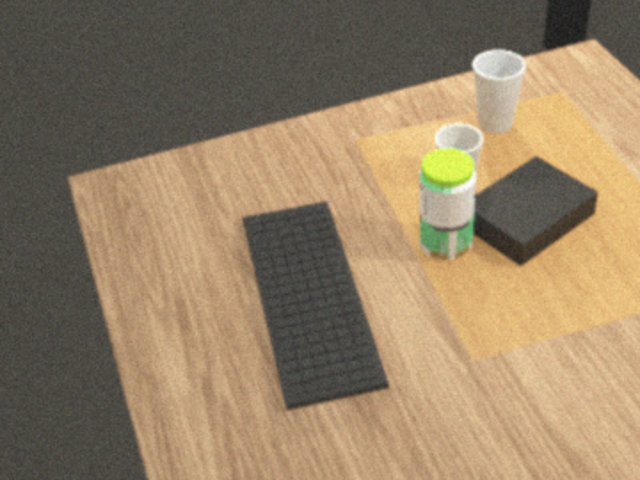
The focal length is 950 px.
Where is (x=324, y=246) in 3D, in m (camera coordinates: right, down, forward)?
(0.007, 0.009, 1.356)

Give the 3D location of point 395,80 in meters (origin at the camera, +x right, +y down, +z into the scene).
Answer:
(0.233, -0.489, 2.925)

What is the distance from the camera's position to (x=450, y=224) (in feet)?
4.21

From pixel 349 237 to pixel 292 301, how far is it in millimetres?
160

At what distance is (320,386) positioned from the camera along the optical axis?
46.17 inches

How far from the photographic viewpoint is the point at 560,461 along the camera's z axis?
1084 mm

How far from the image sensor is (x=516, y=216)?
1328 millimetres

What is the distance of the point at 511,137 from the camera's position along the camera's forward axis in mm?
1530

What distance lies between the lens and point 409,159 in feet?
4.95

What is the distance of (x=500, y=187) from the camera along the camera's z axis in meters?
1.38

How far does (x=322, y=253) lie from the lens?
52.80 inches

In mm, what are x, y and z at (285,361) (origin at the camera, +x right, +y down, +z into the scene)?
(-43, 154, 1205)

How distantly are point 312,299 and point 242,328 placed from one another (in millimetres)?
100

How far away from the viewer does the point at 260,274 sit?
1.32m
